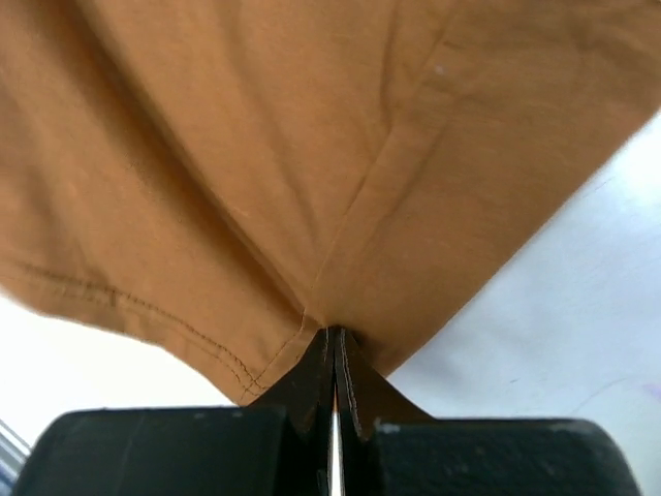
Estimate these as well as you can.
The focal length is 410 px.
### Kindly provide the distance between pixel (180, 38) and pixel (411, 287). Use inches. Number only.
4.0

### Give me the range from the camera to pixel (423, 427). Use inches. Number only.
1.2

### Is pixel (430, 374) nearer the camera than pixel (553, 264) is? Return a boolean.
false

